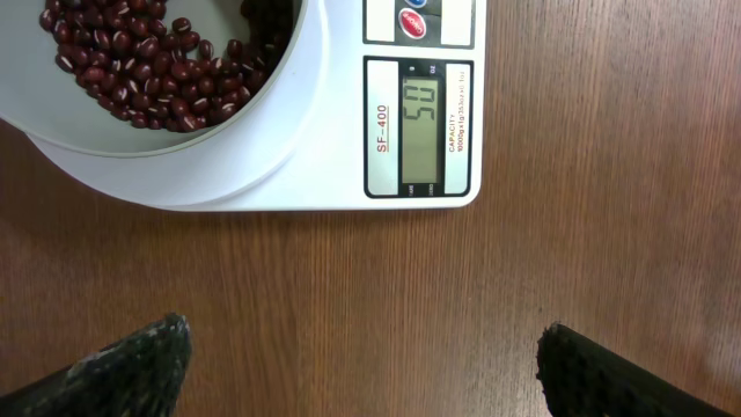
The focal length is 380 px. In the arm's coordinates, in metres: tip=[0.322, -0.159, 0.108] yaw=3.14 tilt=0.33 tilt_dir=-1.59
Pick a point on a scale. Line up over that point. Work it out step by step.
Scale: pixel (356, 134)
Spot straight below the gripper: (368, 243)
Gap right in the picture ≈ -0.007 m
Gap up in the picture ≈ 0.059 m
Picture right, in the arm's axes = (cos(yaw), sin(yaw)) = (cos(3.14), sin(3.14)) = (-1.000, 0.002)
Picture up, in the arm's axes = (-sin(yaw), cos(yaw)) = (-0.002, -1.000)
Move = gap right × picture right + gap up × picture up = -0.007 × (-1.000, 0.002) + 0.059 × (-0.002, -1.000) = (0.007, -0.059) m
New position = tip + move = (0.322, -0.159) + (0.007, -0.059) = (0.329, -0.218) m
Distance to move = √(0.007² + (-0.059)²) = 0.059 m
Lined up before the move (within 0.02 m)? 0.059 ≥ 0.02, so no
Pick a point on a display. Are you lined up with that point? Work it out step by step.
Display: pixel (420, 87)
Spot straight below the gripper: (368, 243)
Gap right in the picture ≈ 0.025 m
Gap up in the picture ≈ 0.083 m
Picture right, in the arm's axes = (cos(yaw), sin(yaw)) = (cos(3.14), sin(3.14)) = (-1.000, 0.002)
Picture up, in the arm's axes = (-sin(yaw), cos(yaw)) = (-0.002, -1.000)
Move = gap right × picture right + gap up × picture up = 0.025 × (-1.000, 0.002) + 0.083 × (-0.002, -1.000) = (-0.025, -0.083) m
New position = tip + move = (0.322, -0.159) + (-0.025, -0.083) = (0.297, -0.242) m
Distance to move = √((-0.025)² + (-0.083)²) = 0.087 m
Lined up (within 0.02 m)? 0.087 ≥ 0.02, so no
